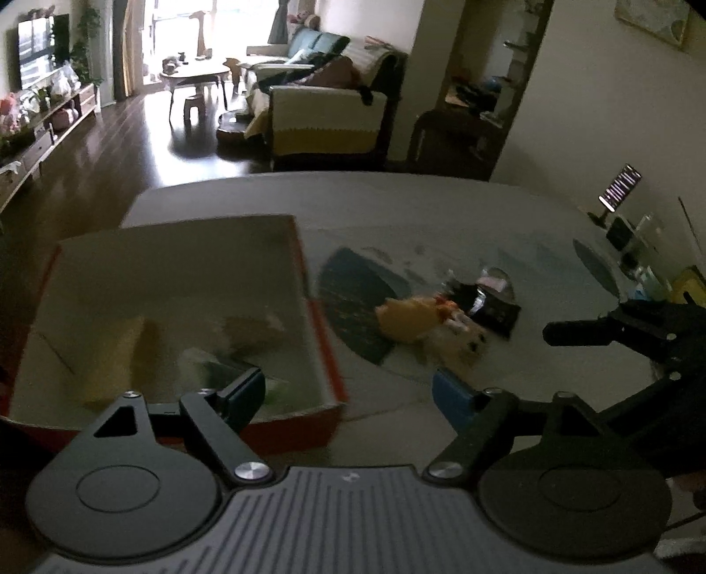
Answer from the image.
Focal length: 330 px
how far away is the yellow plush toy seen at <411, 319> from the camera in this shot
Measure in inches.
13.8in
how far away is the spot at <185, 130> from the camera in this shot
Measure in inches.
94.9in
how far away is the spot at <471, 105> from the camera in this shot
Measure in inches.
115.6in
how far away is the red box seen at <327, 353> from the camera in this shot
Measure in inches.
9.2in
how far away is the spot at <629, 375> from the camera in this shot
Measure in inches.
15.7in
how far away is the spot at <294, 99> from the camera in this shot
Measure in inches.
62.5in
